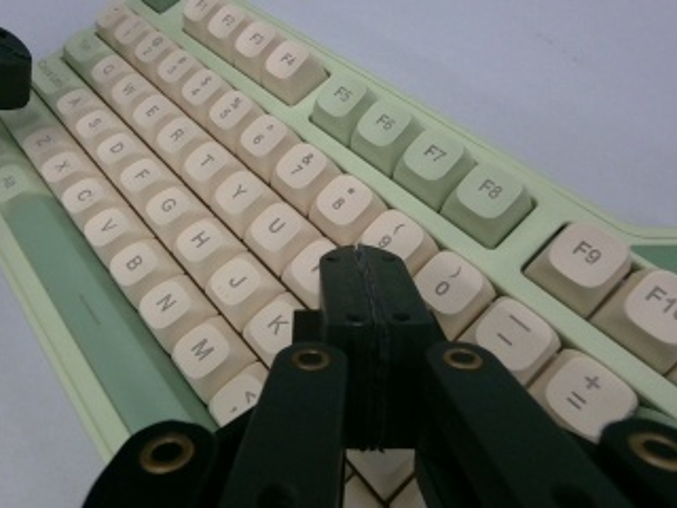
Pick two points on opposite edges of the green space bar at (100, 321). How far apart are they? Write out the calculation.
Actual size ≈ 1.8 cm
Opposite edges: (75, 340), (128, 302)
Size in the image = √((128 − 75)² + (340 − 302)²) = 65 px
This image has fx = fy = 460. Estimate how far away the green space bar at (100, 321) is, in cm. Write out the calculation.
Depth = focal length × actual size / size in the image = 460 × 1.8 / 65 = 12.7 cm
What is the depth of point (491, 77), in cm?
19.3
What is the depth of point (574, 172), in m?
0.163
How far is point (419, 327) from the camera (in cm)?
7.5
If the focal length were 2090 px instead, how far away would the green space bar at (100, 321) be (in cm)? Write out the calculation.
Depth = focal length × actual size / size in the image = 2090 × 1.8 / 65 = 57.9 cm
